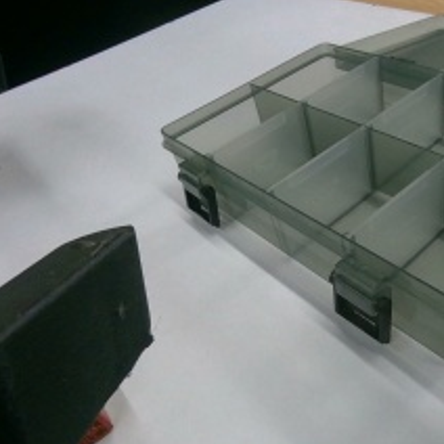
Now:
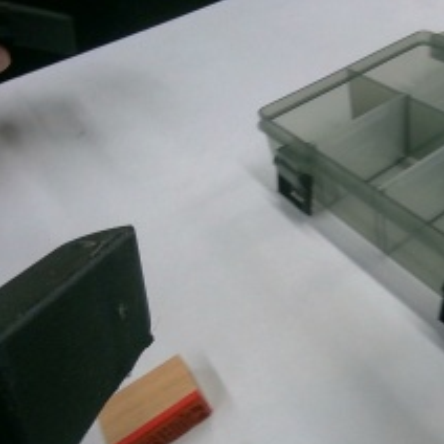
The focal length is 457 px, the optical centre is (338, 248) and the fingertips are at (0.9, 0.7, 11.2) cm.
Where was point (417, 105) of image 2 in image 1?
[314, 112]
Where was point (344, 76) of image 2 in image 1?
[248, 91]
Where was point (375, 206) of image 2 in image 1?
[268, 208]
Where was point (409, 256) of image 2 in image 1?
[312, 256]
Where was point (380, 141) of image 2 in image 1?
[283, 149]
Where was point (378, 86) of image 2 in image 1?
[281, 98]
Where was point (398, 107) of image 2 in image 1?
[297, 115]
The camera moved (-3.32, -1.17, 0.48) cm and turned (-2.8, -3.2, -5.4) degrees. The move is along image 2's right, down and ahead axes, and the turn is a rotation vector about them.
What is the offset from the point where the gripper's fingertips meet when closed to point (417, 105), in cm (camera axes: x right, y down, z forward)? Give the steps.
In image 1: (314, 112)
Lens distortion: small
Corrected for the turn = (314, 112) rotated by (2.8, 3.2, 5.4) degrees = (353, 87)
Disparity in x = 353 - 417 = -64 px
Pixels from centre = 353 - 338 = 15 px
Depth = (focal length · move right - pixels from centre · move ahead) / disparity = (457 · (-3.32) - 15 · 0.48) / (-64) = (-1517.24 - 7.2) / (-64) = -1524.44 / (-64) = 23.8 cm
Right of the camera = (x - centre x) · depth / focal length = (417 - 338) · 23.8 / 457 = 4.1 cm
Down from the camera = (y - centre y) · depth / focal length = (105 - 248) · 23.8 / 457 = -7.4 cm
Offset = (right, down, depth) - fingertips = (4.1, -7.4, 23.8) - (0.9, 0.7, 11.2) = (3.2, -8.1, 12.6) cm
Between the fingers? no
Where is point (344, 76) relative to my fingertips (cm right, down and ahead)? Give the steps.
In image 1: (248, 91)
Lens distortion: small
Corrected for the turn = (248, 91) rotated by (2.8, 3.2, 5.4) degrees = (289, 60)
Disparity in x = 289 - 344 = -55 px
Pixels from centre = 289 - 338 = -49 px
Depth = (focal length · move right - pixels from centre · move ahead) / disparity = (457 · (-3.32) - (-49) · 0.48) / (-55) = (-1517.24 - (-23.52)) / (-55) = -1493.72 / (-55) = 27.2 cm
Right of the camera = (x - centre x) · depth / focal length = (344 - 338) · 27.2 / 457 = 0.4 cm
Down from the camera = (y - centre y) · depth / focal length = (76 - 248) · 27.2 / 457 = -10.2 cm
Offset = (right, down, depth) - fingertips = (0.4, -10.2, 27.2) - (0.9, 0.7, 11.2) = (-0.5, -10.9, 16.0) cm
Between the fingers? no
